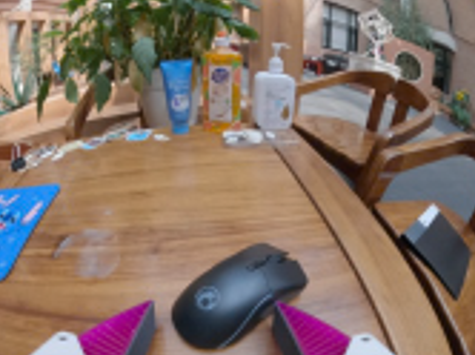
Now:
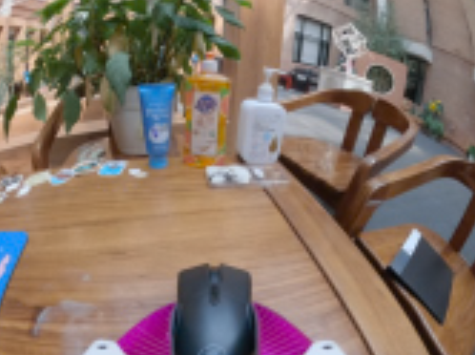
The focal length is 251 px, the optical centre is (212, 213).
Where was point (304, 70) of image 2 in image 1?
[334, 55]
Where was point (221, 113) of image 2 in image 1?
[235, 83]
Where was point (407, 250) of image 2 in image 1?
[423, 222]
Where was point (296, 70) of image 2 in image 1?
[325, 55]
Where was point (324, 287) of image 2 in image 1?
[321, 226]
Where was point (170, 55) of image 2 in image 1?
[193, 39]
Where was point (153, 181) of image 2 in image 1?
[175, 143]
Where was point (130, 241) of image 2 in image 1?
[149, 186]
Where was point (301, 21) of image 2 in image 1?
[328, 7]
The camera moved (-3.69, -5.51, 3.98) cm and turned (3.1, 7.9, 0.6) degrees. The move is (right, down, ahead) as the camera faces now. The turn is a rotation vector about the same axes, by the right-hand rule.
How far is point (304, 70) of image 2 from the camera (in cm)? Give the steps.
Match in image 1: (334, 55)
Lens distortion: too large to triangulate
Depth: about 585.9 cm
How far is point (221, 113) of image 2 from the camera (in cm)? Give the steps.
Match in image 1: (235, 83)
Lens distortion: too large to triangulate
Depth: about 42.3 cm
